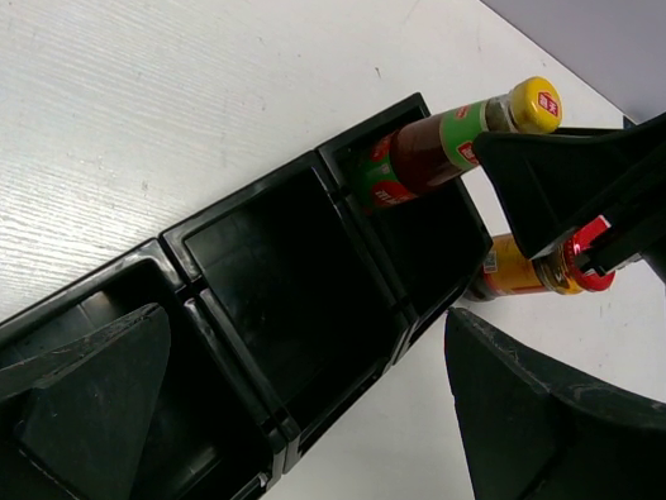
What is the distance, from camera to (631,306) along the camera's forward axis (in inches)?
27.52

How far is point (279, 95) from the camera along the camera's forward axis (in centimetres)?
41.5

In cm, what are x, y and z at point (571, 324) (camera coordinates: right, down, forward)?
(29.1, 9.1, 60.7)

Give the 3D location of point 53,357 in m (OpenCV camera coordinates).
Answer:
(-0.056, 0.022, 0.097)

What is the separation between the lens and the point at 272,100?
1.347 feet

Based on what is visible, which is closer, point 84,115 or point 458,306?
point 84,115

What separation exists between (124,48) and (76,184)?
0.347ft

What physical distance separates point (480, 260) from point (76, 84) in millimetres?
336

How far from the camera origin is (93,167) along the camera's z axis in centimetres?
32.2

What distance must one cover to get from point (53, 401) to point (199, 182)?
29.2cm

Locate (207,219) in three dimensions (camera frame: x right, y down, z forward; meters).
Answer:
(-0.070, -0.017, 0.275)

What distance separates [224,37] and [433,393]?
35.7 centimetres

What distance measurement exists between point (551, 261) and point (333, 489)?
25.3 centimetres

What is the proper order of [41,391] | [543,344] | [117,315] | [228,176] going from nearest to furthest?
[41,391] → [117,315] → [228,176] → [543,344]

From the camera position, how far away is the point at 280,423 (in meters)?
0.280

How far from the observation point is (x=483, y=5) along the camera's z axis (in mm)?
605

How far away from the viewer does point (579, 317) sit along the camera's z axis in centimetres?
61.9

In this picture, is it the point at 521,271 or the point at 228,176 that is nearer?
the point at 228,176

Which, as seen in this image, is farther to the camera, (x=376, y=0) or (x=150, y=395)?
(x=376, y=0)

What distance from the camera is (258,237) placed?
38.0cm

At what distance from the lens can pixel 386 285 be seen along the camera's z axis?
1.134 feet

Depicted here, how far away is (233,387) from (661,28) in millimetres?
674

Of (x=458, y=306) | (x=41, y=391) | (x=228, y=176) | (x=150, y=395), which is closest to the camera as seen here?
(x=41, y=391)
